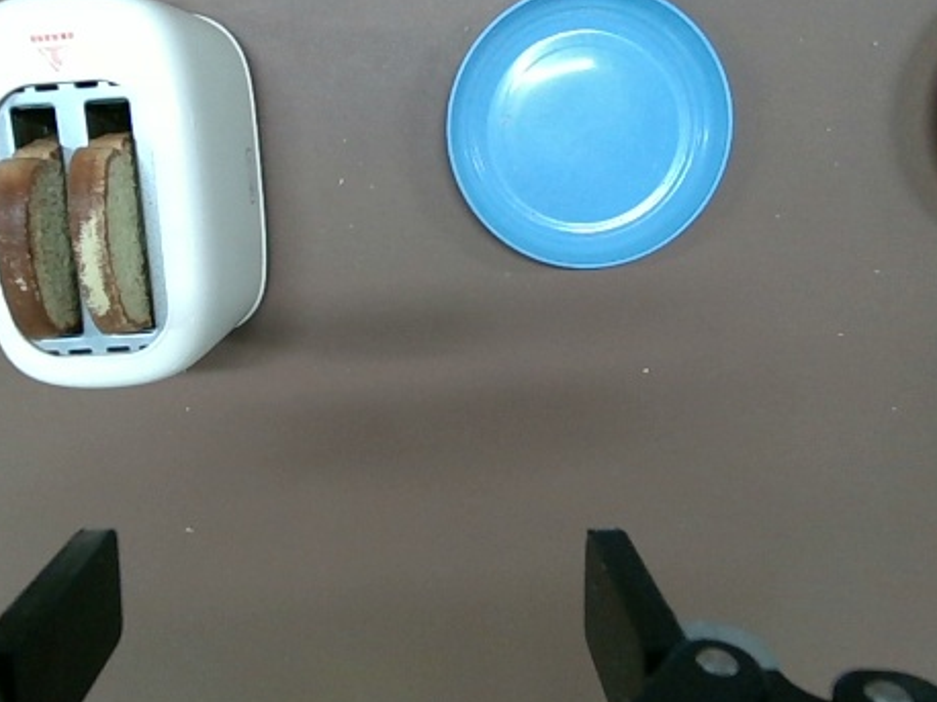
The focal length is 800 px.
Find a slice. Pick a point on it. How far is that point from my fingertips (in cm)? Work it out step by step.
Where the fingertips would meet: at (355, 545), depth ≈ 16.4 cm
Slice: at (27, 195), depth ≈ 38.9 cm
Forward = object depth − fingertip depth = 38.9 − 16.4 = 22.5 cm
Right of the fingertips ≈ -17.6 cm
Down from the fingertips ≈ -8.7 cm
Straight-line distance = √(forward² + right² + down²) = √(22.5² + (-17.6)² + (-8.7)²) = 29.9 cm
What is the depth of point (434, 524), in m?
0.619
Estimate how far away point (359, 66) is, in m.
0.569
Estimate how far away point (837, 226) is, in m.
0.577
